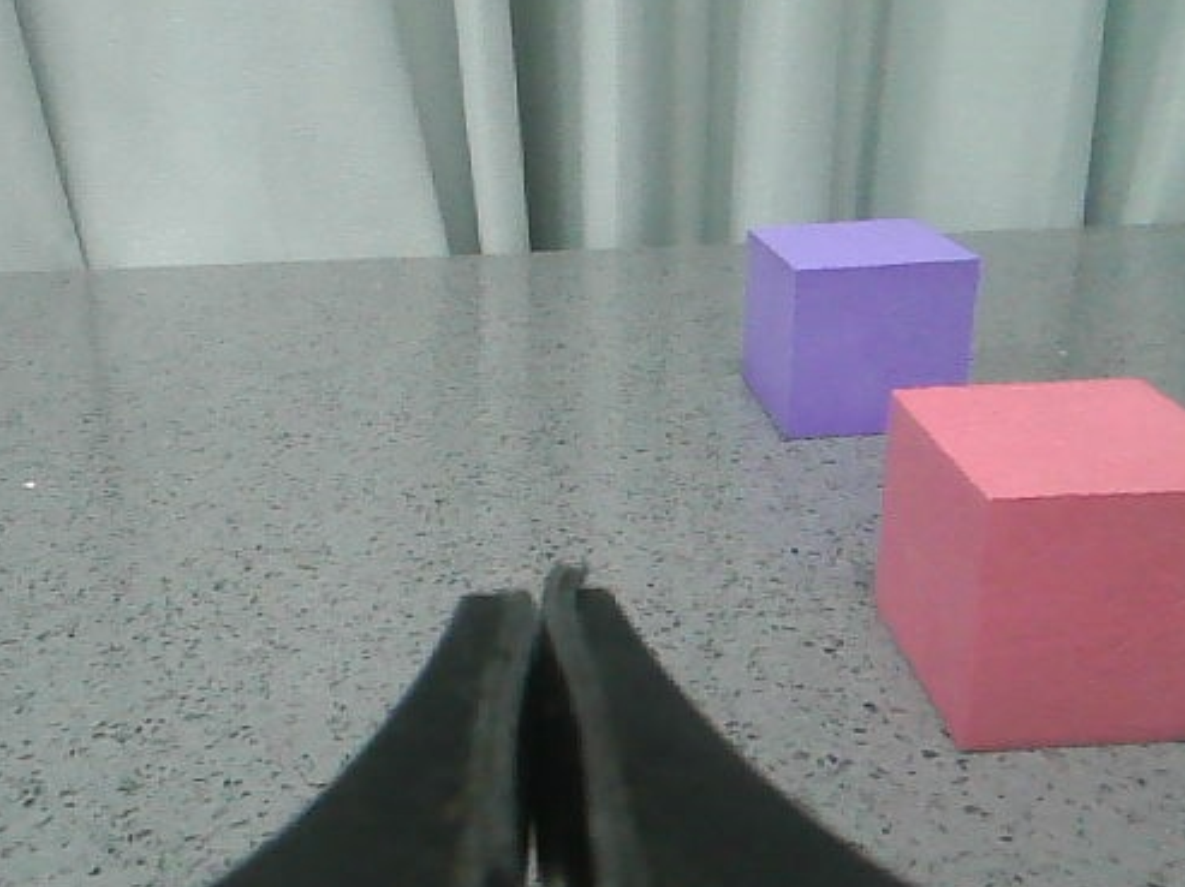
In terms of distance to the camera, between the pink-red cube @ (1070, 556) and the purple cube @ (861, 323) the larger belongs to the purple cube.
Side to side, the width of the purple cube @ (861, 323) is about 82 millimetres.
